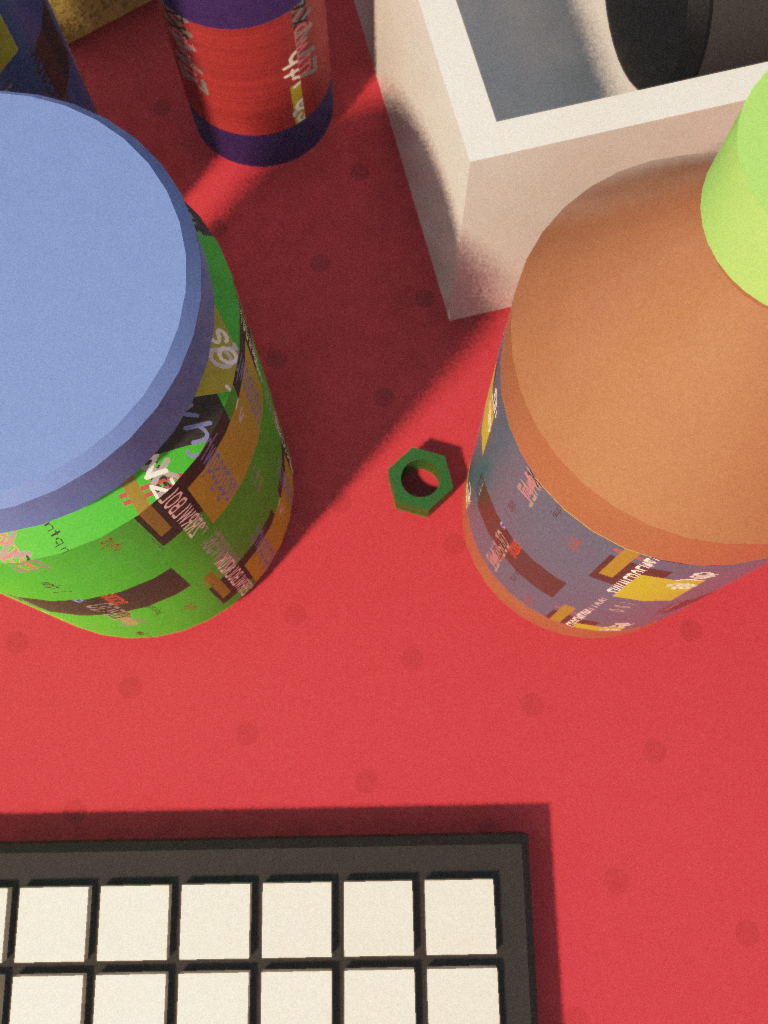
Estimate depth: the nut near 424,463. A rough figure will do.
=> 26 centimetres
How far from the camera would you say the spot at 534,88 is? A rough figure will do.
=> 29 centimetres
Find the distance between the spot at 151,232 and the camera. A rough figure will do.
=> 15 centimetres
